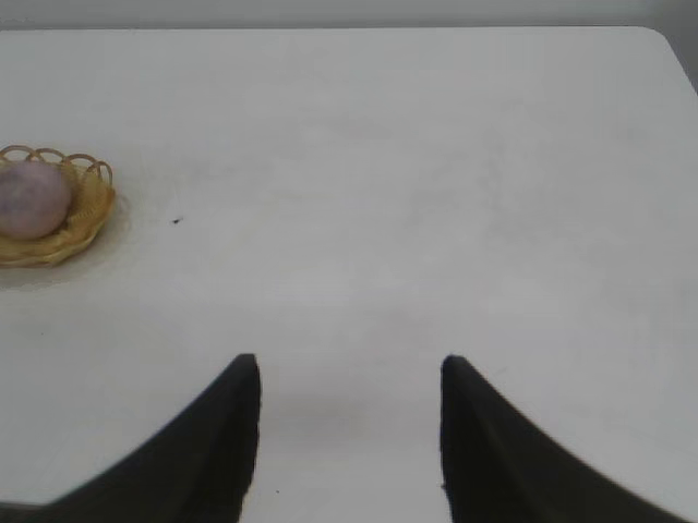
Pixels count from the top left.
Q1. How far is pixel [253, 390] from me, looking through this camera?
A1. About 111 mm.

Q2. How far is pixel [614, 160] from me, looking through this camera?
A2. About 451 mm.

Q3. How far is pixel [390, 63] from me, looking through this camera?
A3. About 567 mm.

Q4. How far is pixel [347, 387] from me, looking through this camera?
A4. About 344 mm.

